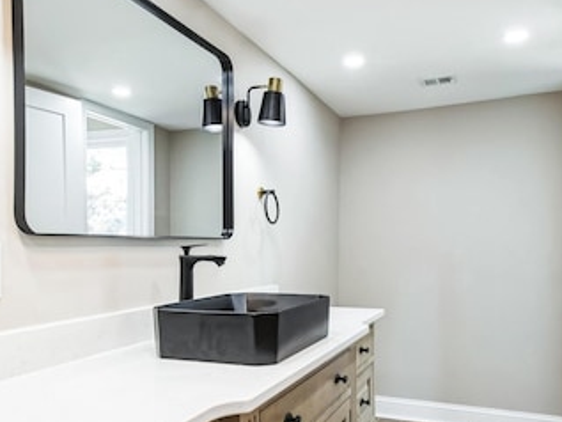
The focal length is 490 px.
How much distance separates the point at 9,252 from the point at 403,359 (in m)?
2.83

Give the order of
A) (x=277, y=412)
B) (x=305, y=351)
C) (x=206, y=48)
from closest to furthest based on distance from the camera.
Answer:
(x=277, y=412)
(x=305, y=351)
(x=206, y=48)

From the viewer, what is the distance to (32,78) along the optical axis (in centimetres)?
131

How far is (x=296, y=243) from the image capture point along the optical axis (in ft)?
9.42

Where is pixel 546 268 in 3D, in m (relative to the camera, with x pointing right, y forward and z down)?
(1.69, 3.04, 0.37)

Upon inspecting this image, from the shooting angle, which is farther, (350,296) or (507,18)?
(350,296)

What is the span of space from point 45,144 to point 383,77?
206 centimetres

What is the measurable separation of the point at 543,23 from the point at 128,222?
1981 millimetres

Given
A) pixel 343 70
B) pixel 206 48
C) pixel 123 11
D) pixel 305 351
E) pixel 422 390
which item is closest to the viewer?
pixel 305 351

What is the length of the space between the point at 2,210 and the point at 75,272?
0.26 meters

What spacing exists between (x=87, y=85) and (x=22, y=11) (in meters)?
0.25

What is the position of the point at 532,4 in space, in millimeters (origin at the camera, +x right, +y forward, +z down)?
(1035, 2107, -832)

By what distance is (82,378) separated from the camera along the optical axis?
3.71 feet

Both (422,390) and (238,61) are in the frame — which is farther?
(422,390)

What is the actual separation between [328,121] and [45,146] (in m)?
2.40

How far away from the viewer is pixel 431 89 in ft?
10.2

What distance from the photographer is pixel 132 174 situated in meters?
1.62

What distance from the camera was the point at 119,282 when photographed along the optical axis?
1.54 m

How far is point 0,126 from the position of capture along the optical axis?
122 centimetres

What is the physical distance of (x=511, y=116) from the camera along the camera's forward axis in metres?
3.22

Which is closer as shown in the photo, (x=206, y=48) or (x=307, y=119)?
(x=206, y=48)

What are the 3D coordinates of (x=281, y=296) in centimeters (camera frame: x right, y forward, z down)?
(0, 198, 36)

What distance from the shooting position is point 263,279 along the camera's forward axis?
2.42 meters
